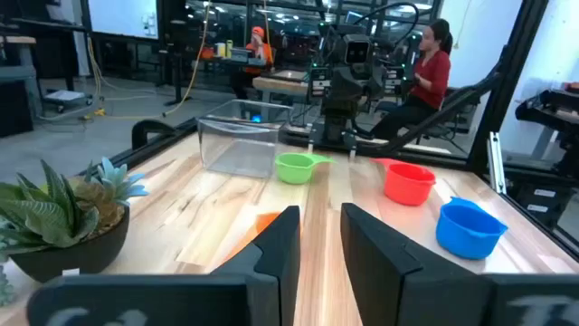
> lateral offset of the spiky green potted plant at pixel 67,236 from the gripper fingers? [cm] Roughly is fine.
20 centimetres to the left
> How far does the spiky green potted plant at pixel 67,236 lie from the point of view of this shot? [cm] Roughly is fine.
24 centimetres
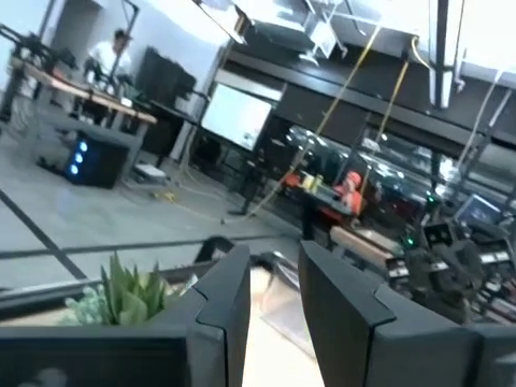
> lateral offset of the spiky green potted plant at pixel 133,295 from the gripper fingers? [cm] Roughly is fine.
10 centimetres to the left
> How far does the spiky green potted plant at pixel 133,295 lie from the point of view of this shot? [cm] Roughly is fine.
29 centimetres
